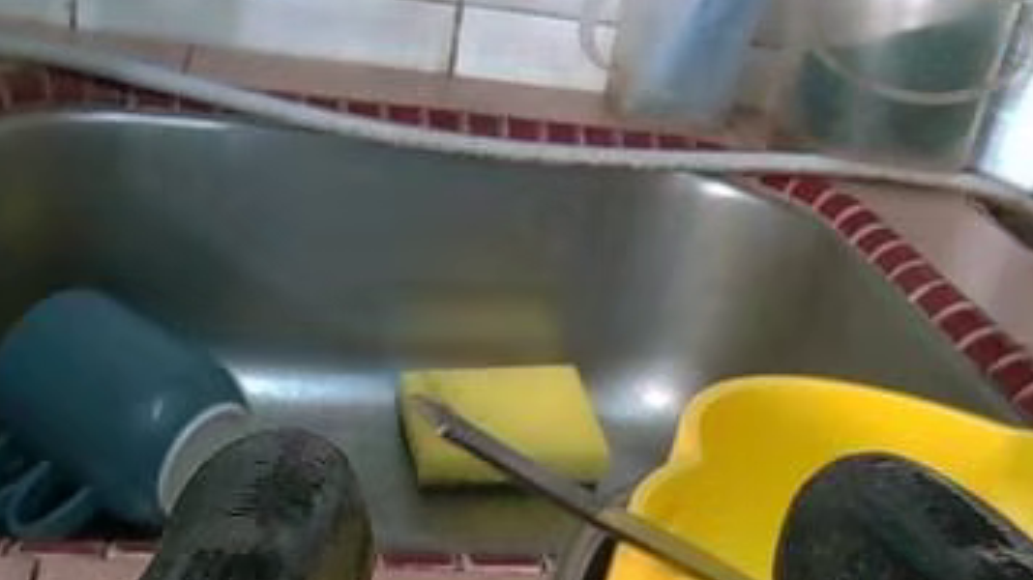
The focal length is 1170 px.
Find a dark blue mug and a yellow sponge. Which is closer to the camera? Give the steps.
Dark blue mug: pixel (111, 407), depth: about 47.6 cm
Yellow sponge: pixel (535, 407), depth: about 59.0 cm
Depths: 47.6 < 59.0
Closer to the camera: dark blue mug
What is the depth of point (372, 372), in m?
0.60
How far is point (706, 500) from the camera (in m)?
0.21
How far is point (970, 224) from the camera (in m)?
0.56
